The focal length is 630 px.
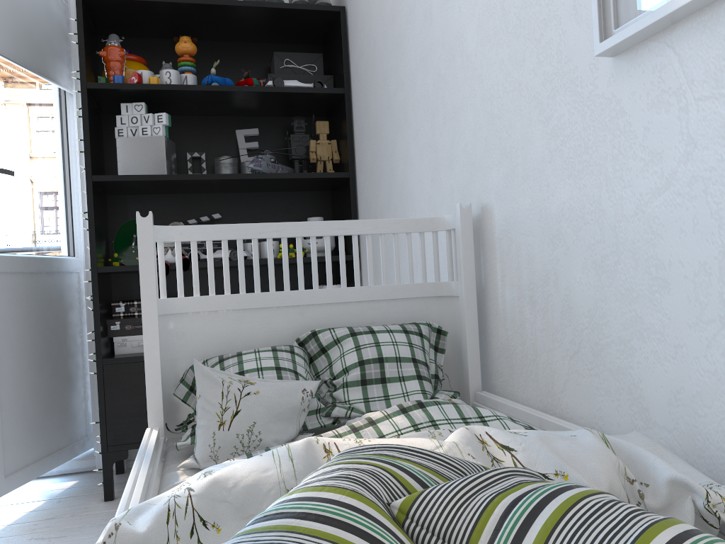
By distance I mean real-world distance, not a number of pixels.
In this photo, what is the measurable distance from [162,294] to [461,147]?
71 cm

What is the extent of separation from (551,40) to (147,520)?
3.01 ft

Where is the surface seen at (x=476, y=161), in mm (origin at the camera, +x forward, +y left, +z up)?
(1324, -240, 245)

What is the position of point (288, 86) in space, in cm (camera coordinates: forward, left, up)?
(228, 27, 69)

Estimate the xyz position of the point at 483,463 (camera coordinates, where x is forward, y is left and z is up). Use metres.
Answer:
(0.57, -0.11, -0.17)

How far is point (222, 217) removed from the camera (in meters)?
2.49

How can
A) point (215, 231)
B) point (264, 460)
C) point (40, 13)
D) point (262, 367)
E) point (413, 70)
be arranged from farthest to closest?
point (40, 13) > point (413, 70) > point (215, 231) > point (262, 367) > point (264, 460)

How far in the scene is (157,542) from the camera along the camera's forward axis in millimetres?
518

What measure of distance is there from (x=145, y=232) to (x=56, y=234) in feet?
4.72

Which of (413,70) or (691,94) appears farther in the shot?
(413,70)

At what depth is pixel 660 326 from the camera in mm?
822

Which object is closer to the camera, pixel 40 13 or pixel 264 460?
pixel 264 460

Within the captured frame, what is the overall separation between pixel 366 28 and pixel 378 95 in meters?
0.27

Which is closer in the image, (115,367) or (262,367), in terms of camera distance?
(262,367)

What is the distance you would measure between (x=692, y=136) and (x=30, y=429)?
2.16 meters

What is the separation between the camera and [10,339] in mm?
2051

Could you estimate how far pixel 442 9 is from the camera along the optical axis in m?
1.45

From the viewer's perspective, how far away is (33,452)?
214 centimetres

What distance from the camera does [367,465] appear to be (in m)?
0.48

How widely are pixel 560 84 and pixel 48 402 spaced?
2.03 meters

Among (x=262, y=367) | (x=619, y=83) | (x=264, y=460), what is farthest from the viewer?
(x=262, y=367)

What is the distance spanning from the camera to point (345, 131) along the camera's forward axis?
7.56ft

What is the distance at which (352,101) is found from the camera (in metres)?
2.29
